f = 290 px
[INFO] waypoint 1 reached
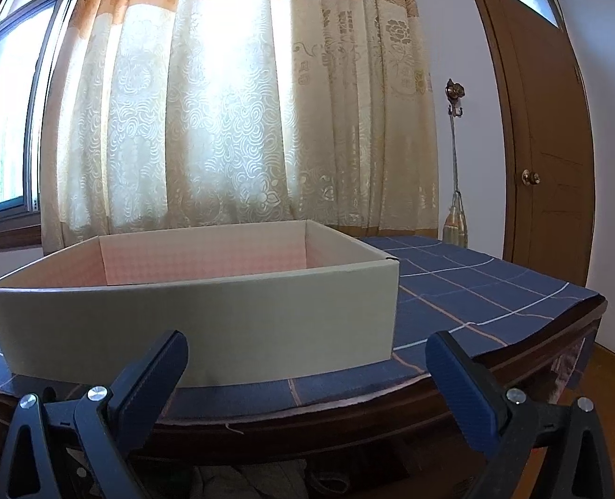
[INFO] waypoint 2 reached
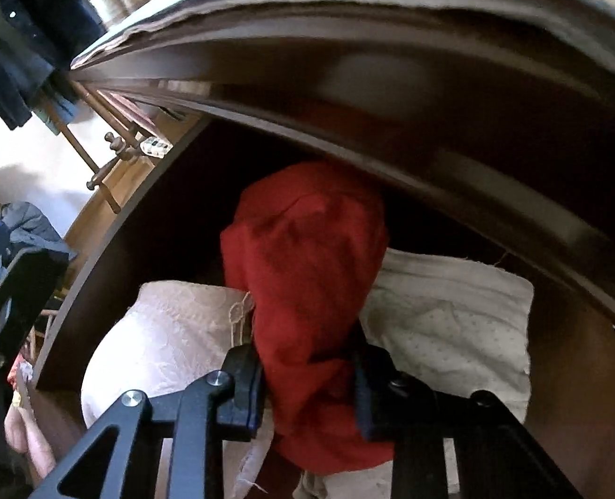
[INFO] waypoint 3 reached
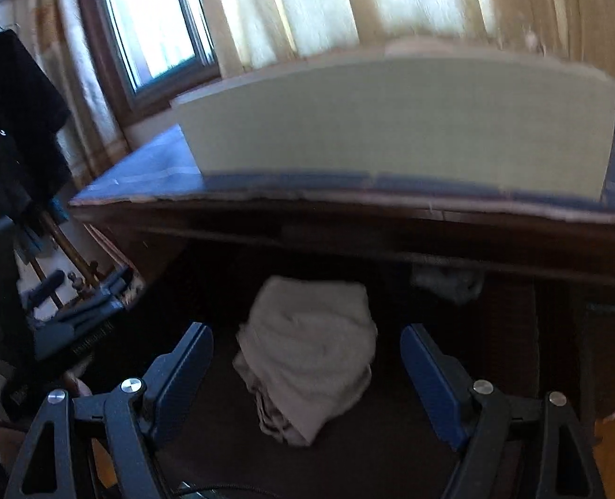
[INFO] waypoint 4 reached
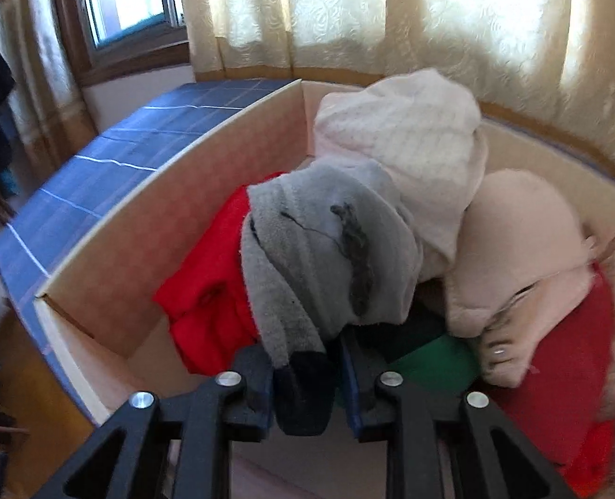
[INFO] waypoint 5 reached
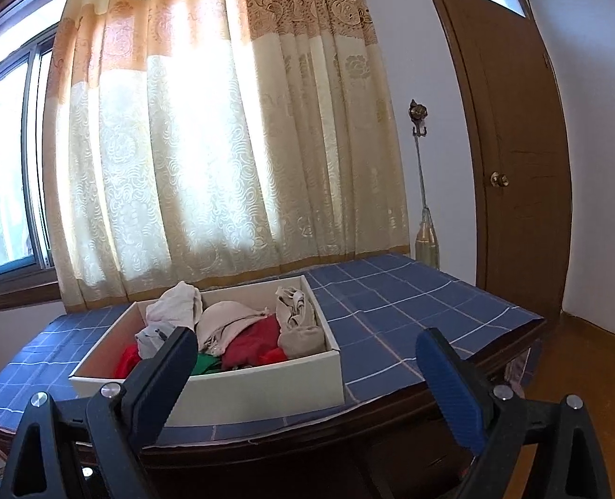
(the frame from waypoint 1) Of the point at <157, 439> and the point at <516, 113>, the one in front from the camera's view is the point at <157, 439>.
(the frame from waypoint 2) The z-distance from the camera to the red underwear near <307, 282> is 10 cm.
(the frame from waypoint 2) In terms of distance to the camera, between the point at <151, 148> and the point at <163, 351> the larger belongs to the point at <151, 148>.
